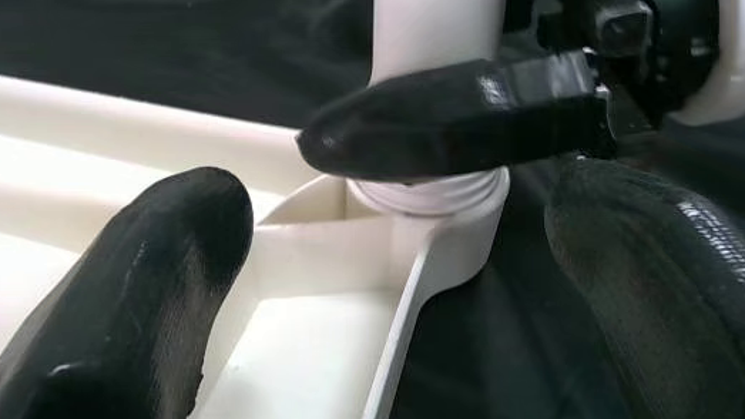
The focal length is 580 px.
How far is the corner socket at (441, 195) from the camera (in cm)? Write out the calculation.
True size ≈ 4.8 cm
Endpoints: (359, 201), (504, 191)
Apparent size = √((504 − 359)² + (201 − 191)²) = 145 px
Distance from the camera = focal length × true size / apparent size = 580 × 4.8 / 145 = 19.2 cm
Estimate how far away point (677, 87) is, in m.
0.144
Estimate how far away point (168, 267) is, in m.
0.069
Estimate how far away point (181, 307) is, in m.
0.071
